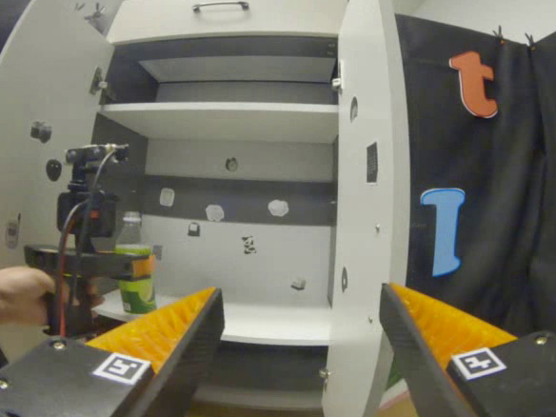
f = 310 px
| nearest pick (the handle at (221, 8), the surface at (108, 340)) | The surface at (108, 340) |
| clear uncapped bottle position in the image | Not found |
